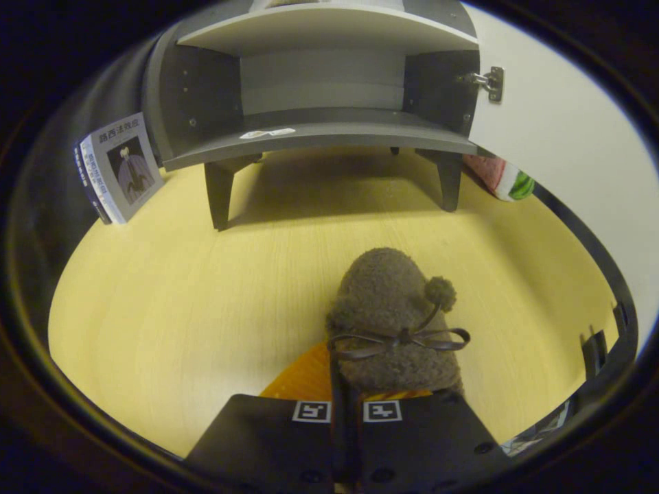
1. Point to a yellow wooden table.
(177, 288)
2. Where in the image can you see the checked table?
No checked table in view.
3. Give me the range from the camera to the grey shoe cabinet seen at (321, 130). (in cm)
19.8 centimetres.
